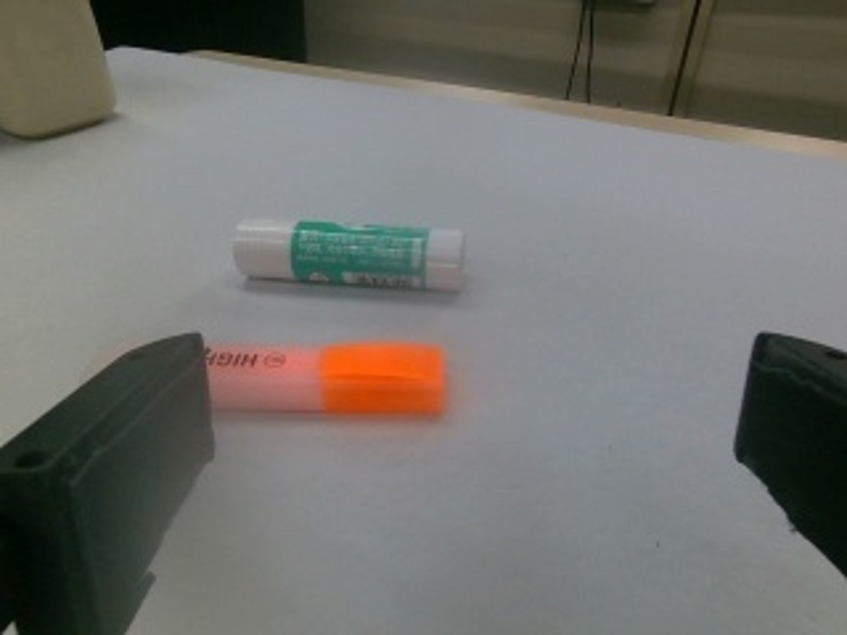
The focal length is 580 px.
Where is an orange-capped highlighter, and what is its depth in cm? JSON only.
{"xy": [371, 377], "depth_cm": 18.4}
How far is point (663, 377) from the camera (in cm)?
20.2
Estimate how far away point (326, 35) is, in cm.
163.7
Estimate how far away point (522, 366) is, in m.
0.21
